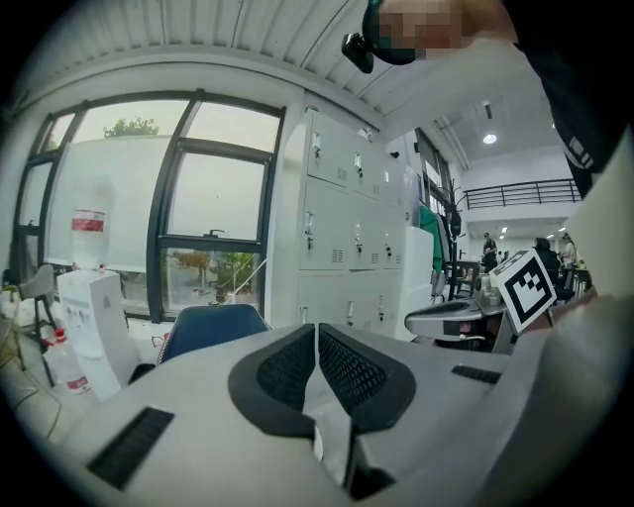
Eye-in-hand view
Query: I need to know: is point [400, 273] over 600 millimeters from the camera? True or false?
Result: true
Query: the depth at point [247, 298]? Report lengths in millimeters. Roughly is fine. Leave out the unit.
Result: 1347
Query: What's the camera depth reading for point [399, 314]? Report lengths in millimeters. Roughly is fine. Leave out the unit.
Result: 1133
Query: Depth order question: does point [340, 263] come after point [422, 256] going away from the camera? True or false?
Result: false
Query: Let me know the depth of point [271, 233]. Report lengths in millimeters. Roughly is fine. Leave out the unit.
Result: 1270
